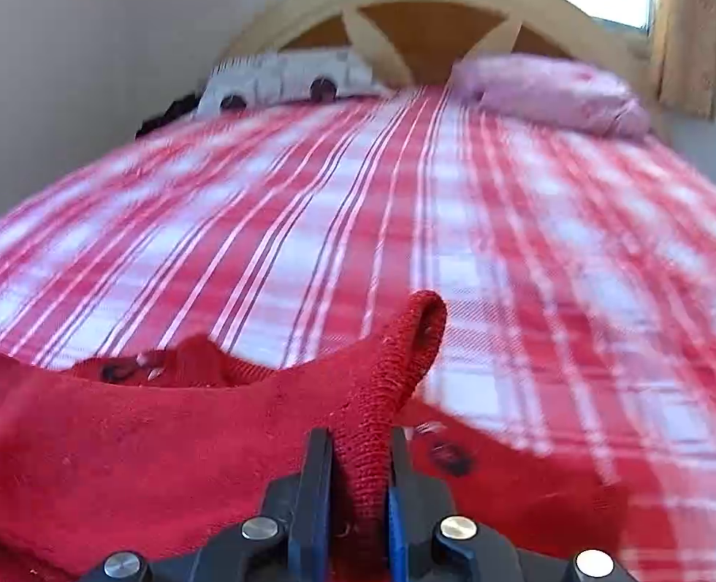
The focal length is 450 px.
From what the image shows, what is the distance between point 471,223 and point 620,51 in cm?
139.4

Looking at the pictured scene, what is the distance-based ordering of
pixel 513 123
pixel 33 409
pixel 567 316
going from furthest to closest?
pixel 513 123, pixel 567 316, pixel 33 409

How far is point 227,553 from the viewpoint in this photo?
66 millimetres

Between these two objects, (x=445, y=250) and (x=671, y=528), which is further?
(x=445, y=250)

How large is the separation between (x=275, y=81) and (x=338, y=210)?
916mm

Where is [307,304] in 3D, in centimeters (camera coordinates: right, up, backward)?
(-4.5, -1.2, -40.0)

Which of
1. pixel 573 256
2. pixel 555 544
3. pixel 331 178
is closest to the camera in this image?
pixel 555 544

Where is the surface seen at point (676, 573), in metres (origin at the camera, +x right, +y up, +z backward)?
(0.179, -0.151, -0.165)

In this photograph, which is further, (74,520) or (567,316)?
(567,316)

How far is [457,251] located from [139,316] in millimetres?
330

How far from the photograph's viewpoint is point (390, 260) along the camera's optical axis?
18.33 inches

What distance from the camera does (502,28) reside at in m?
1.391

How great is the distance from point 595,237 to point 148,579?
59.0 cm

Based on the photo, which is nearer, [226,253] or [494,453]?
[494,453]

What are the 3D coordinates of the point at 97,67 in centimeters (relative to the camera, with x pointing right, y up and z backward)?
(-110.1, 98.0, -152.6)

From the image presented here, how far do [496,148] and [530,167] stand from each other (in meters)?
0.120

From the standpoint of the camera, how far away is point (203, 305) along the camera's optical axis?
15.71 inches

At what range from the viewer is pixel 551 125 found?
1105 millimetres

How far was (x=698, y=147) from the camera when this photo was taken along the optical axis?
138.0 centimetres

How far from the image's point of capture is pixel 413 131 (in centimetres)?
96.9

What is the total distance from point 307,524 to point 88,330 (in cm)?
37.9

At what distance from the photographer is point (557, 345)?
1.137 feet

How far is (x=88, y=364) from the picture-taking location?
31.8 cm
